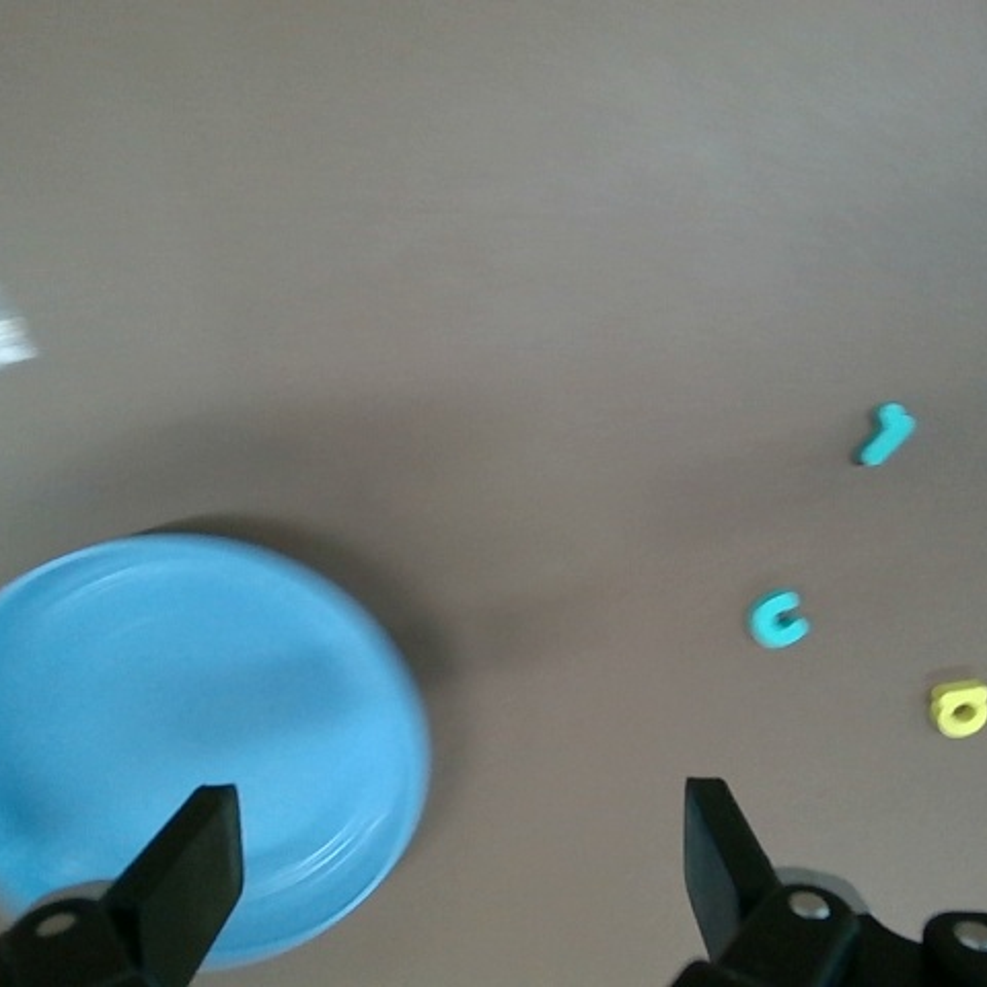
Operator: If the hand keeps moving straight where it points, how far until the fingertips are level with the blue plate at (151,667)?
Robot: 0.172 meters
Operator: how far left or right do the fingers have to go to be in line with the blue plate at (151,667)
Robot: left 0.146 meters
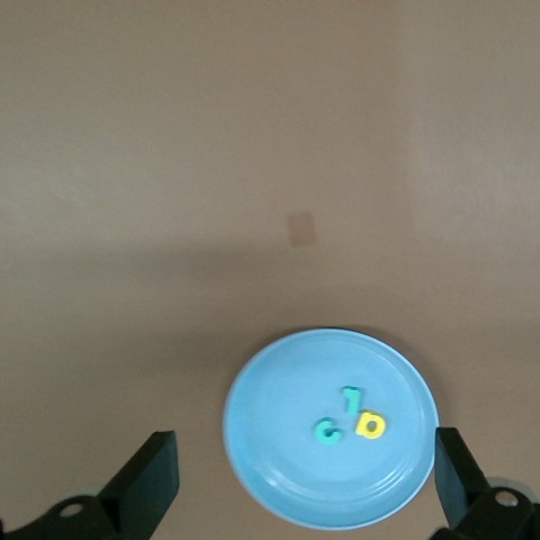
Operator: If the hand keeps moving straight where it points, how far until the fingertips are level with the blue plate at (331,416)?
Robot: 0.247 meters
Operator: how far left or right do the fingers have to go to be in line with the blue plate at (331,416)
Robot: right 0.005 meters
